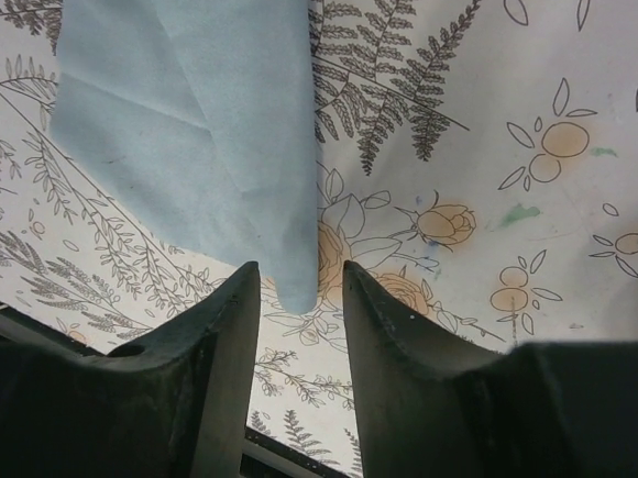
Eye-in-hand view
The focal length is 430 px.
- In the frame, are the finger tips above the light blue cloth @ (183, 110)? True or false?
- false
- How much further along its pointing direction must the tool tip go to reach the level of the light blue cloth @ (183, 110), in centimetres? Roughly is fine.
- 4 cm
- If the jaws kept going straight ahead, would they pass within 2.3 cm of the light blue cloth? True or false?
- false
